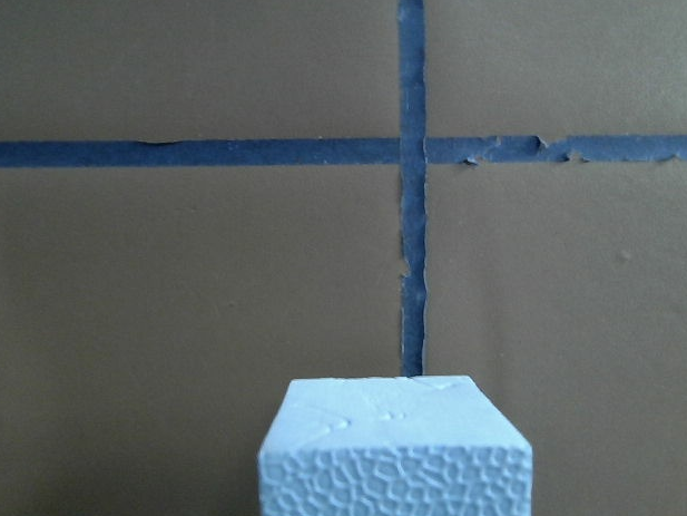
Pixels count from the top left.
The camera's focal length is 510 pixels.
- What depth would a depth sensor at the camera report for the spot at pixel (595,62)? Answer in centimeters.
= 19.2
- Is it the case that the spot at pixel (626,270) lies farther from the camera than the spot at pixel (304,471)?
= Yep
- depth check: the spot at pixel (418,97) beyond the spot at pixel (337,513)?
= Yep
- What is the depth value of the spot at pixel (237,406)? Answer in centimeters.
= 19.7
